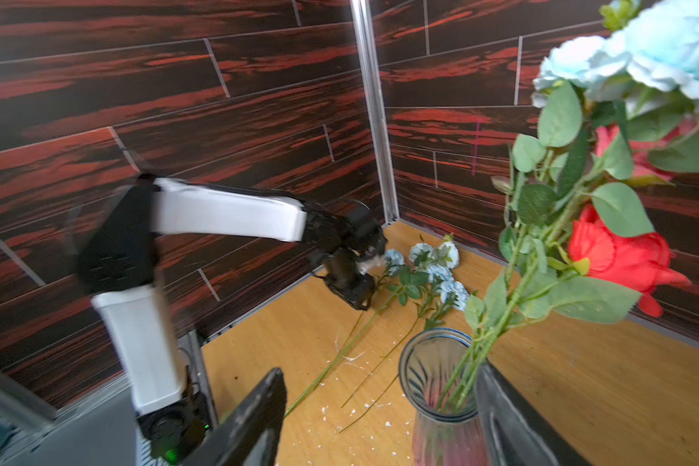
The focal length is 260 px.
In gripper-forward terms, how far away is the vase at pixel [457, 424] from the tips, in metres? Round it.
Around 0.08 m to go.

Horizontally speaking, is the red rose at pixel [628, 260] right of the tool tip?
Yes.

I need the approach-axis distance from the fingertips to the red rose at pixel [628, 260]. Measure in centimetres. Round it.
I'd say 10 cm.

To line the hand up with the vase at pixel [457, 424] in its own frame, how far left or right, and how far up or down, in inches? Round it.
It's 3 in right and 7 in down.

